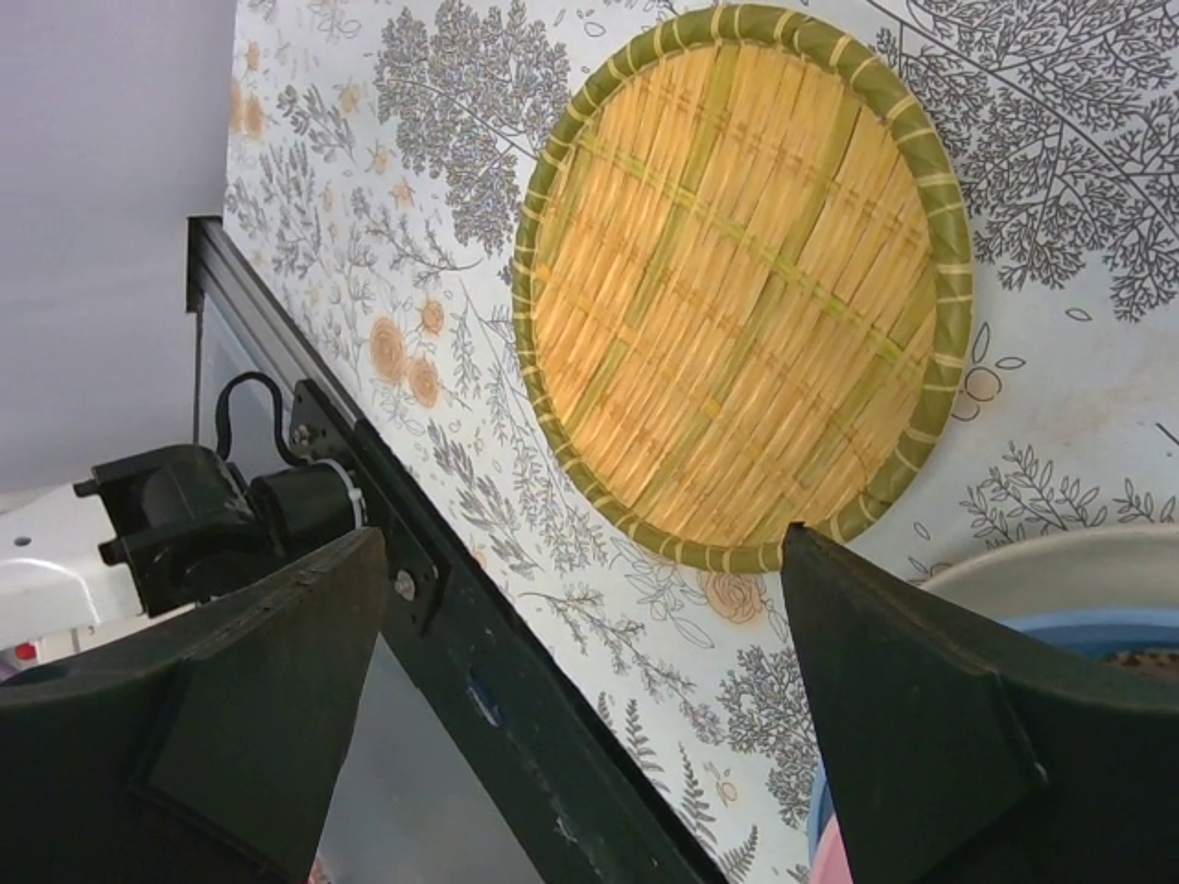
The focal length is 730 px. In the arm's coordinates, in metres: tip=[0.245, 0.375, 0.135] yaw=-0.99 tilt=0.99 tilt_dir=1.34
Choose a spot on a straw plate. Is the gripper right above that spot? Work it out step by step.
Straw plate: at (743, 286)
Where the gripper would land: (830, 462)
Gap right in the image ≈ -0.038 m
Gap up in the image ≈ 0.051 m
Image right, in the arm's axes = (cos(yaw), sin(yaw)) = (cos(-0.99), sin(-0.99)) = (0.549, -0.836)
Image up, in the arm's axes = (-sin(yaw), cos(yaw)) = (0.836, 0.549)
Move = gap right · image right + gap up · image up = -0.038 · (0.549, -0.836) + 0.051 · (0.836, 0.549) = (0.022, 0.060) m
Goal = tip + move = (0.245, 0.375) + (0.022, 0.060) = (0.267, 0.435) m
Length of the move = √(0.022² + 0.060²) = 0.064 m
Lined up (within 0.02 m)? 0.064 ≥ 0.02, so no
